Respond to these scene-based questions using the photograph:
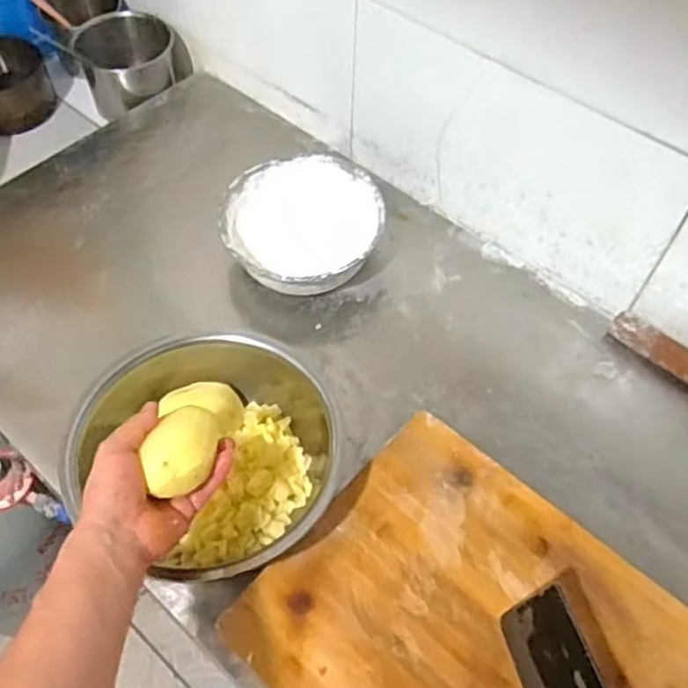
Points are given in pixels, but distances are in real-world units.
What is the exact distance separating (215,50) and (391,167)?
1.194 ft

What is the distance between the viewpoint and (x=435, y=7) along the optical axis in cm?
73.7

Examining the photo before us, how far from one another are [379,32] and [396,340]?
14.64 inches

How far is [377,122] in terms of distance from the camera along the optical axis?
2.987ft

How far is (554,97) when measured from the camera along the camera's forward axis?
0.697 metres

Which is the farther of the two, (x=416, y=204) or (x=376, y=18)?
(x=416, y=204)

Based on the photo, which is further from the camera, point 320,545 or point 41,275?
point 41,275

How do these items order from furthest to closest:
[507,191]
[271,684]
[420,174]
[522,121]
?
1. [420,174]
2. [507,191]
3. [522,121]
4. [271,684]

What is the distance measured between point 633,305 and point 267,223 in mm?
462

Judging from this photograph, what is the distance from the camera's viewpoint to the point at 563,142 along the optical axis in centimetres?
72.1

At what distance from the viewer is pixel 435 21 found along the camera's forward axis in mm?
747

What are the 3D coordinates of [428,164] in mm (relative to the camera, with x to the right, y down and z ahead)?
(112, -239, 896)

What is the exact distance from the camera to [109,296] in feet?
2.823

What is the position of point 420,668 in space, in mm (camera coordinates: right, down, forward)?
(68, 291, 605)

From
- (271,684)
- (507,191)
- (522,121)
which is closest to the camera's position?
(271,684)

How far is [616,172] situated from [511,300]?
0.203 metres

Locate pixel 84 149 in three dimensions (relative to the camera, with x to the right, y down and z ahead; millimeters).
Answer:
(-392, -295, 1019)

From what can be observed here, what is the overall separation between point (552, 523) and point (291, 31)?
709 mm

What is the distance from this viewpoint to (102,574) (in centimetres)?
45.2

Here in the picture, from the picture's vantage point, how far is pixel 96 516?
480 mm

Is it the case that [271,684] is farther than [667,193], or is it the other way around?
[667,193]

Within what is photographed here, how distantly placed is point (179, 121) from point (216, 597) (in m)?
0.716

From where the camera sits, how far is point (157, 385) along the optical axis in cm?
72.9
